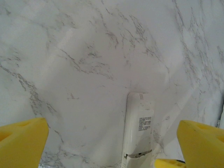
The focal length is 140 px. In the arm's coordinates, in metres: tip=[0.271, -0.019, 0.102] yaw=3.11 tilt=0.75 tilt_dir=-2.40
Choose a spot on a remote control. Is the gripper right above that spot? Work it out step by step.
Remote control: at (139, 130)
Where the gripper would land: (72, 105)
Offset right in the image ≈ 0.097 m
Offset up in the image ≈ -0.044 m
Image right, in the arm's axes = (cos(yaw), sin(yaw)) = (cos(3.11), sin(3.11)) = (-1.000, 0.032)
Image up, in the arm's axes = (-sin(yaw), cos(yaw)) = (-0.032, -1.000)
Move = offset right * image right + offset up * image up = 0.097 * (-1.000, 0.032) + (-0.044) * (-0.032, -1.000) = (-0.096, 0.047) m
Target = tip + move = (0.271, -0.019) + (-0.096, 0.047) = (0.175, 0.028) m
Distance to move = sqrt((-0.096)^2 + 0.047^2) = 0.107 m
Lined up (within 0.02 m)? 0.107 >= 0.02, so no
